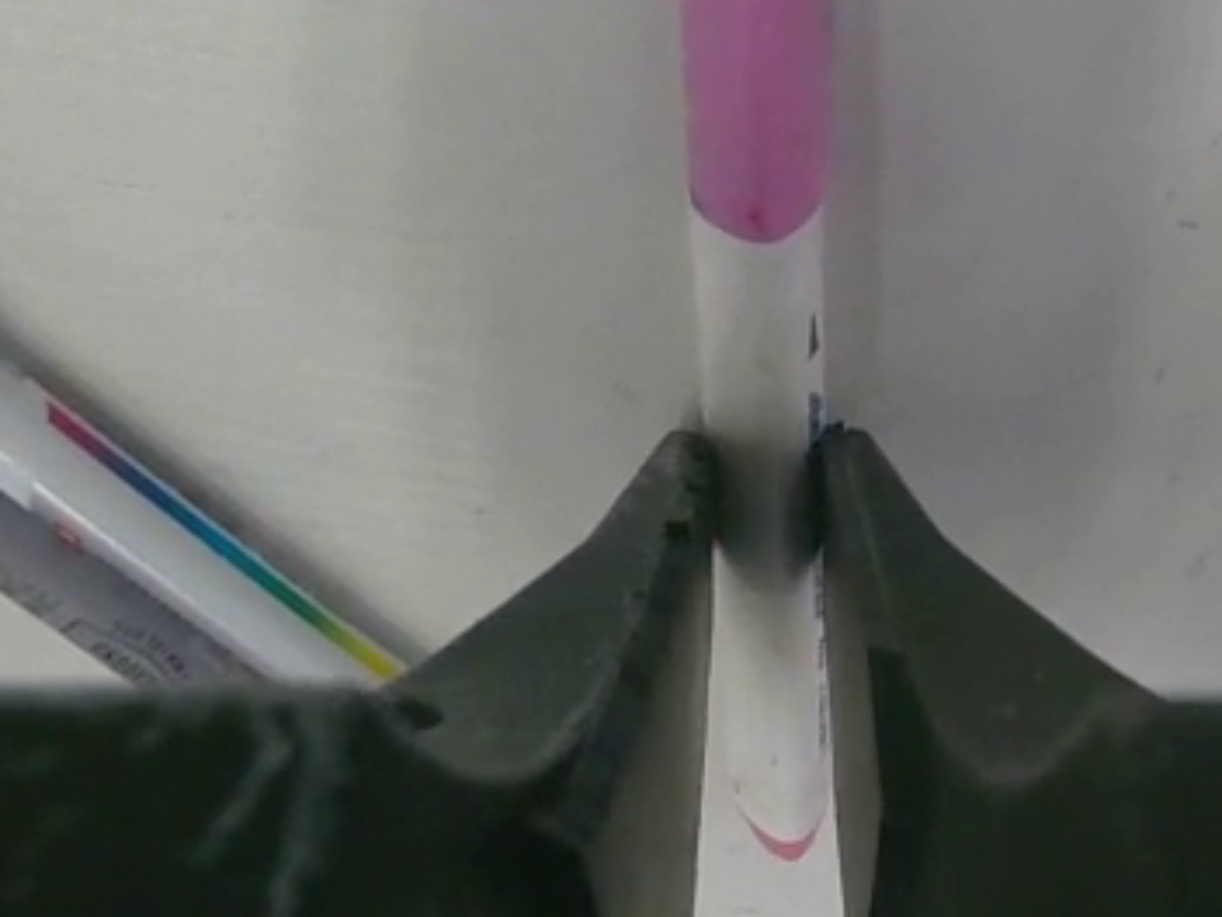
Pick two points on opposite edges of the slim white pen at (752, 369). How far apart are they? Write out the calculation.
Physical size: about 1.2 cm
Endpoints: (699, 369), (821, 369)
Size in the image = 821 - 699 = 122 px
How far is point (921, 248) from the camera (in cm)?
13.8
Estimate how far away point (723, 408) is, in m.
0.139
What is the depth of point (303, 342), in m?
0.141
